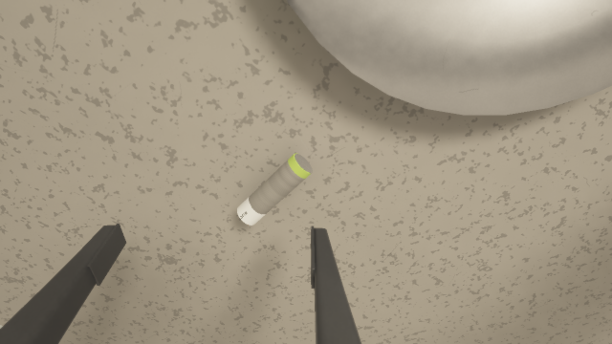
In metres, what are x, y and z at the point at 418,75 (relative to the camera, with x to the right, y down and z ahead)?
(0.050, -0.043, 0.149)

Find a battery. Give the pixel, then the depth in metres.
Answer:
(274,189), 0.183 metres

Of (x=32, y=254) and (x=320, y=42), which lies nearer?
(x=320, y=42)

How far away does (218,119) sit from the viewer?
17.5 centimetres

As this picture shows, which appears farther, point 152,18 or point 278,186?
point 278,186

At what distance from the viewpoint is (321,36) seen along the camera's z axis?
0.14m

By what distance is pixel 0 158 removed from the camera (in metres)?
0.18

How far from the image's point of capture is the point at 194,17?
0.15 metres

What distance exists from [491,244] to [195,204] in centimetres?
19.8

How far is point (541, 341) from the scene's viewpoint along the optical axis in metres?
0.30

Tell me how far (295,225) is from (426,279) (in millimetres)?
110

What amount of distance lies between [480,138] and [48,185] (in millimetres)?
247

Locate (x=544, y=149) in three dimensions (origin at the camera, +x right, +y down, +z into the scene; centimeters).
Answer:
(13.5, -1.3, 19.1)

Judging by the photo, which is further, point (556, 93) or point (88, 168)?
point (88, 168)

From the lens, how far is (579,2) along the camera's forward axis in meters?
0.14

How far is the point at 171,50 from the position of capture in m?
0.16

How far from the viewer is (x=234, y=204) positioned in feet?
0.67

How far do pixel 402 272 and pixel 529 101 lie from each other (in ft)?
0.46
